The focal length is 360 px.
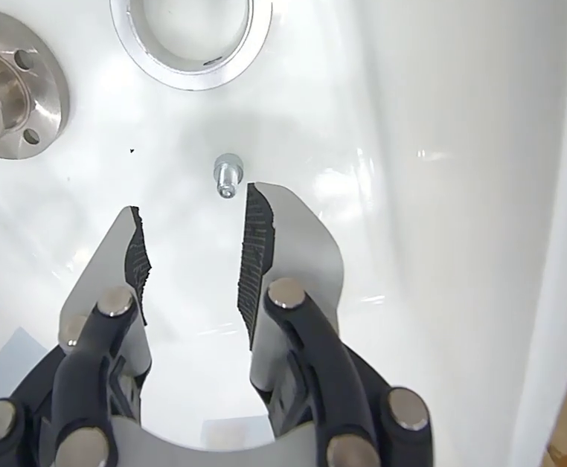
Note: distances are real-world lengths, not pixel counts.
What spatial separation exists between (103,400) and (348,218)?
133mm

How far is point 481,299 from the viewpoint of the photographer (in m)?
0.21

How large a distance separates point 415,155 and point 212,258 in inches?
4.21

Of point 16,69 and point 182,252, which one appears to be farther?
point 182,252

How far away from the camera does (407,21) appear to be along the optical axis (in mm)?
122

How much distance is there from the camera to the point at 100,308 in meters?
0.08

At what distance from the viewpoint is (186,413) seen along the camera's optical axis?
0.967 feet

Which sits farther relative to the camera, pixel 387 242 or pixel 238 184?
pixel 387 242

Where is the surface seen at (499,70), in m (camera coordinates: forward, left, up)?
(0.136, -0.078, 0.059)

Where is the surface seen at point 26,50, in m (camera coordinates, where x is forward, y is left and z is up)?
(0.107, 0.089, 0.063)

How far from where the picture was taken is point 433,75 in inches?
5.30

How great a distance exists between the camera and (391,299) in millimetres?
214

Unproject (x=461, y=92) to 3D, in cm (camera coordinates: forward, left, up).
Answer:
(14.0, -6.6, 5.2)

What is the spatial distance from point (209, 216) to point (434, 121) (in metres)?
0.10

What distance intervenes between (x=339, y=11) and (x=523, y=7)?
2.34 inches

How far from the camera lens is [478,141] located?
0.505 feet

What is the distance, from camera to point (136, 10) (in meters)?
0.10

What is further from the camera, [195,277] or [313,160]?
[195,277]

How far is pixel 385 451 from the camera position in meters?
0.07

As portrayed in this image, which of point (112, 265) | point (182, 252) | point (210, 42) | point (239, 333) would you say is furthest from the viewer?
point (239, 333)

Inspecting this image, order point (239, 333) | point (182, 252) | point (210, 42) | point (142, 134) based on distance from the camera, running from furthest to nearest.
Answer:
point (239, 333) → point (182, 252) → point (142, 134) → point (210, 42)

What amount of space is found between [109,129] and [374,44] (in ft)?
0.35

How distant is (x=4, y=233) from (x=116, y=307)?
0.458 ft
